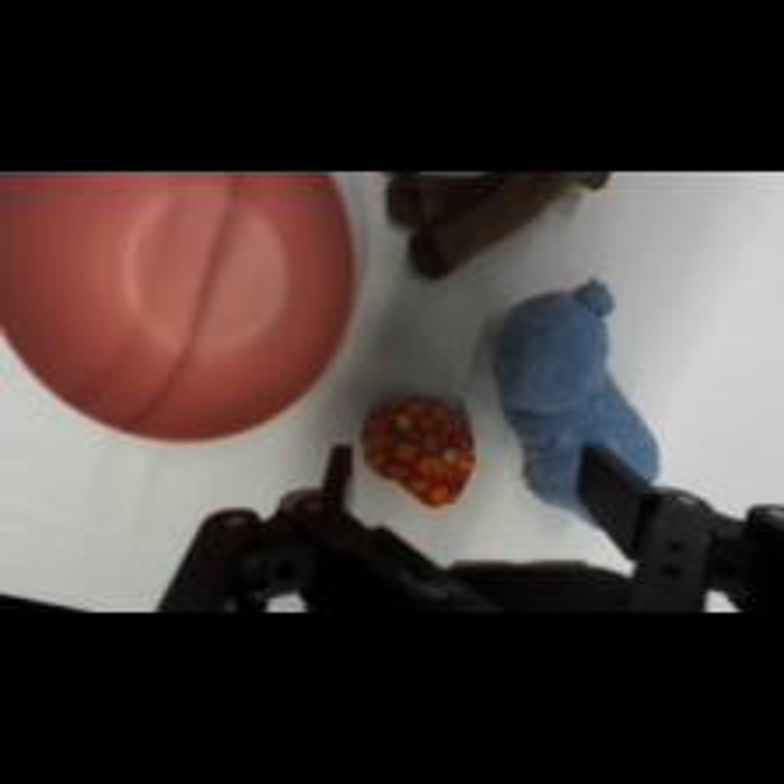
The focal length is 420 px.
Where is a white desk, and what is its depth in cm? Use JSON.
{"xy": [736, 299], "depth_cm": 29.6}
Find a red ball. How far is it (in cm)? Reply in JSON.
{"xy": [418, 449], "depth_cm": 24.2}
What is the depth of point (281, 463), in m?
0.293
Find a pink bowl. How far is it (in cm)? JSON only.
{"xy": [166, 299], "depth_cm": 26.0}
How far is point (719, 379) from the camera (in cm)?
30.8
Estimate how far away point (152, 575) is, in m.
0.301
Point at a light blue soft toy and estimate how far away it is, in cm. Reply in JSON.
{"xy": [568, 400], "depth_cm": 22.9}
